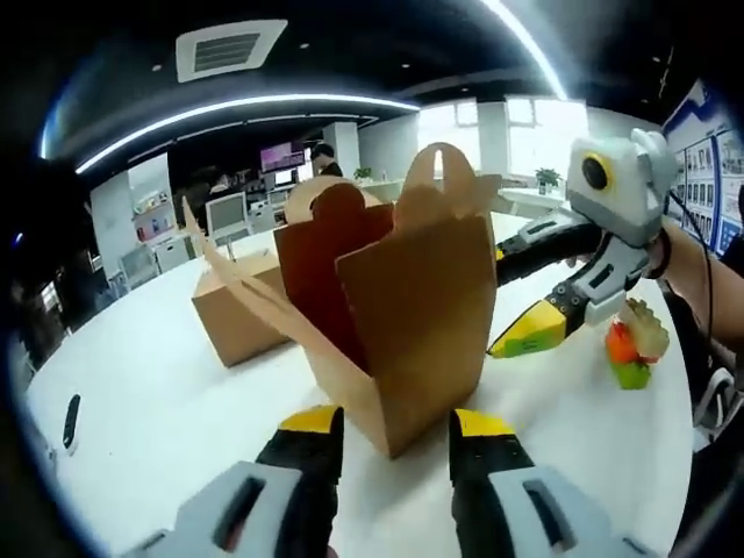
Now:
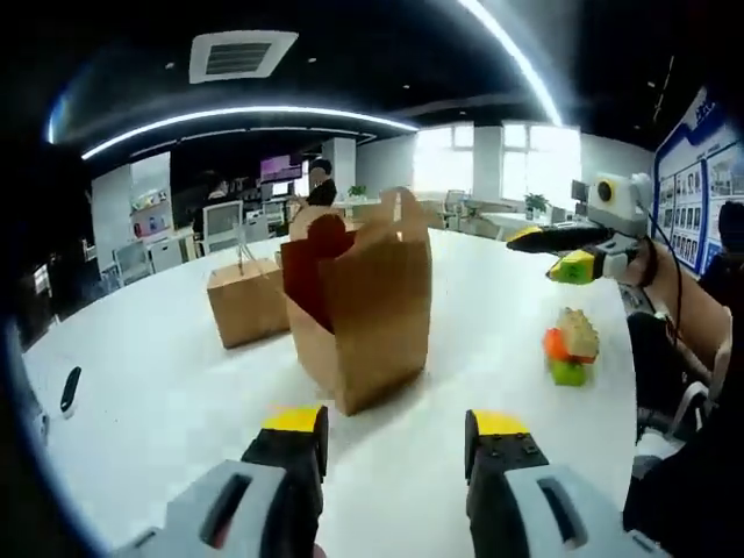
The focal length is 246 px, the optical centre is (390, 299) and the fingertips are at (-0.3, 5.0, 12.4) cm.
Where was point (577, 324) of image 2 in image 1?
[644, 319]
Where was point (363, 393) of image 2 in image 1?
[408, 428]
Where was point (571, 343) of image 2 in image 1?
[642, 342]
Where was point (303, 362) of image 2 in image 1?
[322, 385]
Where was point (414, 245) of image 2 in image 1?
[469, 222]
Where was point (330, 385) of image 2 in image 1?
[362, 421]
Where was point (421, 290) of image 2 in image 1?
[481, 278]
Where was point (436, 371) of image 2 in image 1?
[492, 381]
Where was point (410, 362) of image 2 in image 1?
[465, 375]
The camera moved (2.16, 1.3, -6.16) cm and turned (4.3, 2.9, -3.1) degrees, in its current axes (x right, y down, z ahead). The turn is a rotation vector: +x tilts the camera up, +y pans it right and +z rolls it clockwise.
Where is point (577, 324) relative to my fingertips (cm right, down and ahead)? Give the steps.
Same point in image 1: (644, 319)
Lens distortion: too large to triangulate
Estimated depth ≈ 19.7 cm
Right of the camera ≈ 19.1 cm
Down from the camera ≈ 2.5 cm
From the fingertips = (right, down, depth) - fingertips = (19.1, 2.5, 19.7) - (-0.3, 5.0, 12.4) = (19.4, -2.5, 7.3) cm
Would closing now pinch that exact spot? no
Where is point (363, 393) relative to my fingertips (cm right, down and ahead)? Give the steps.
Same point in image 1: (408, 428)
Lens distortion: too large to triangulate
Estimated depth ≈ 18.9 cm
Right of the camera ≈ -2.2 cm
Down from the camera ≈ 7.6 cm
From the fingertips = (right, down, depth) - fingertips = (-2.2, 7.6, 18.9) - (-0.3, 5.0, 12.4) = (-1.9, 2.6, 6.5) cm
Would closing now pinch that exact spot? no
